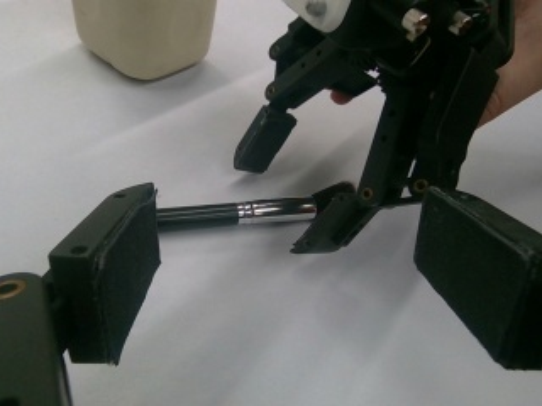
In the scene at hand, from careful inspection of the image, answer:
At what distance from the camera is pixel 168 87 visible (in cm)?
27.0

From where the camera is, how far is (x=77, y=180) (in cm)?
19.7

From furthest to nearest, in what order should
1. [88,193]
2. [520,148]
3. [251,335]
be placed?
[520,148]
[88,193]
[251,335]

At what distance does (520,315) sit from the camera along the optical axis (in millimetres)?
71

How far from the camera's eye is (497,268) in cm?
7.7

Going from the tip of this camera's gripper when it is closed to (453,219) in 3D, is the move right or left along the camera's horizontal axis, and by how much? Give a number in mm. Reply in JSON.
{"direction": "right", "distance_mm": 40}

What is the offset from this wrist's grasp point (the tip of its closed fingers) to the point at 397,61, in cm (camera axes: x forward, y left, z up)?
(3.4, -4.5, 5.7)

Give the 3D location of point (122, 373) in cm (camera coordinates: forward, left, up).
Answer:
(14.3, 5.9, -6.8)

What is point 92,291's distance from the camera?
0.065 metres

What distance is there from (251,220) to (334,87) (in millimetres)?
84

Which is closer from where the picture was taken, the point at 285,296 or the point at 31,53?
the point at 285,296

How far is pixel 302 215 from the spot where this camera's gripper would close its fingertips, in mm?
99

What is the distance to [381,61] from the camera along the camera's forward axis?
15.0 centimetres

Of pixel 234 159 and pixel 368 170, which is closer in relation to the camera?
pixel 368 170

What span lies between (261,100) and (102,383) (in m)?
0.219

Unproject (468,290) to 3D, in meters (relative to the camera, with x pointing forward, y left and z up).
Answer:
(0.085, -0.044, -0.020)

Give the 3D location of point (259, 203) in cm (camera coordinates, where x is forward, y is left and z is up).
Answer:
(20.4, 0.6, 0.0)

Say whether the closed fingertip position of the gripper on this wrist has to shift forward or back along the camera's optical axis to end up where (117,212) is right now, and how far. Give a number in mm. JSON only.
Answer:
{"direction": "back", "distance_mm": 31}

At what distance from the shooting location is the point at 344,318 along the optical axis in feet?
0.606

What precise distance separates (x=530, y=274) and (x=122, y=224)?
0.080m

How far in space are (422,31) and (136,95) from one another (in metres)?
0.192

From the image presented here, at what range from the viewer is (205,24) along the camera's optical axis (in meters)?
0.267

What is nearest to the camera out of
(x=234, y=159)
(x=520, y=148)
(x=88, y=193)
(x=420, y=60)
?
(x=420, y=60)

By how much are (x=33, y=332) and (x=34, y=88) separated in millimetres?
238

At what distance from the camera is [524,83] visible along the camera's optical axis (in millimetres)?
173

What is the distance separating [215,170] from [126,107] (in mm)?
80
